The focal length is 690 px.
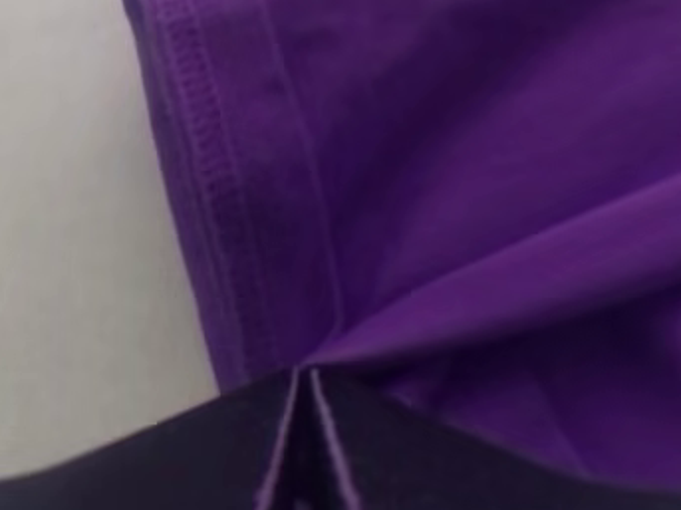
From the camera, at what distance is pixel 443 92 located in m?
0.13

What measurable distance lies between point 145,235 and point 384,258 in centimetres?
4.9

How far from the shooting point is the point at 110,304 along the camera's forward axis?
0.13 meters

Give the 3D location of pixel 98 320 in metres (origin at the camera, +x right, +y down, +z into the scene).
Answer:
(-0.048, 0.013, 0.130)

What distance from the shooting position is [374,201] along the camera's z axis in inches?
5.01

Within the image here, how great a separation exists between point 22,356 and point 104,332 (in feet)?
0.06

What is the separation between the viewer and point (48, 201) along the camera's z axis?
0.461ft

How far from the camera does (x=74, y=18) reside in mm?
160

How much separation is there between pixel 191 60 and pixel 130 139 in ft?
0.11

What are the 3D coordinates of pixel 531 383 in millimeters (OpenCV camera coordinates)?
(35, 24, 121)

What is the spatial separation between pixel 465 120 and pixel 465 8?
2.4 cm

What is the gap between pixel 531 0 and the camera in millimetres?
138

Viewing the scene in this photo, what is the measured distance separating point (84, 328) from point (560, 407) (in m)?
0.09

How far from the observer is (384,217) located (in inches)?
5.02

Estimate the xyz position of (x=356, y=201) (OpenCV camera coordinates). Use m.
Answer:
(0.003, -0.010, 0.126)

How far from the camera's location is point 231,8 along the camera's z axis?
4.77 inches

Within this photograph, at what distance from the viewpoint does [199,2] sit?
4.76 inches
